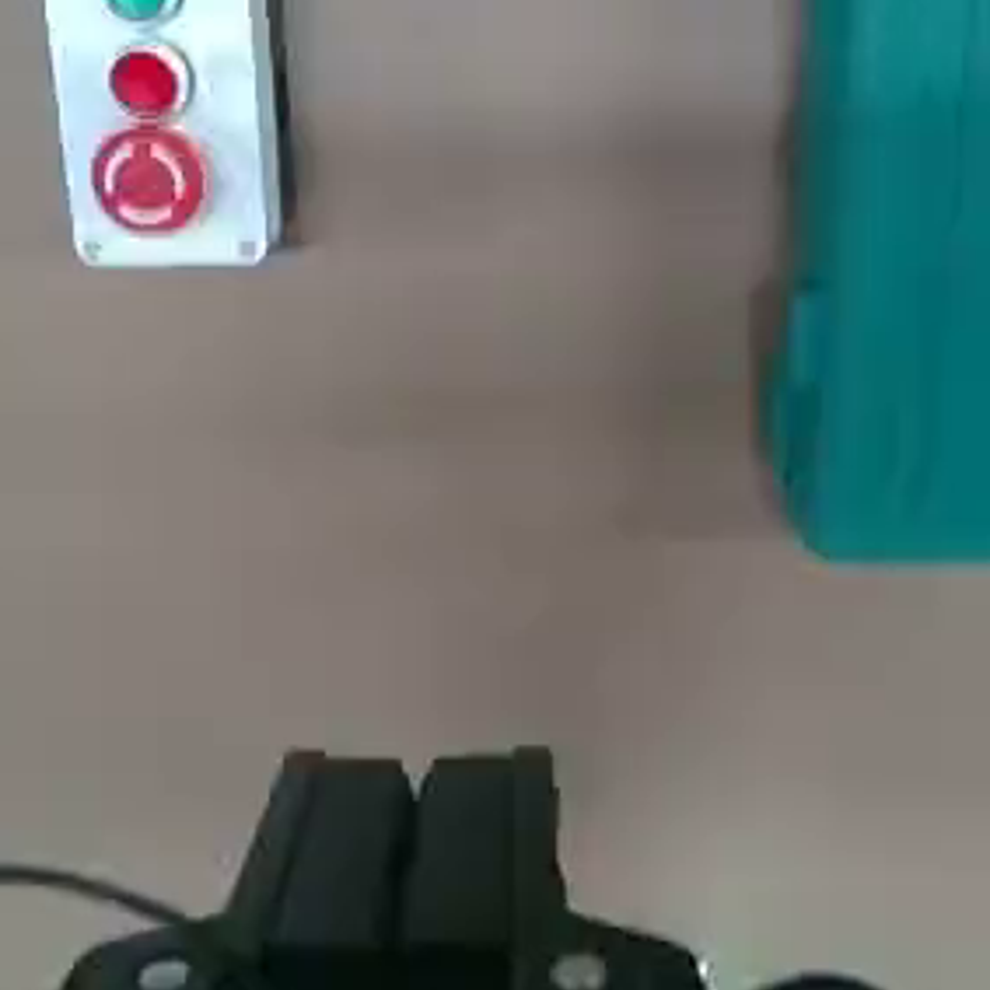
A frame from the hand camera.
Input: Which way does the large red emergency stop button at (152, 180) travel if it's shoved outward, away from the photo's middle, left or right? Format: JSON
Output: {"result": "left"}
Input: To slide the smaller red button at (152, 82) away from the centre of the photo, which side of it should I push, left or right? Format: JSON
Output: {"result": "right"}
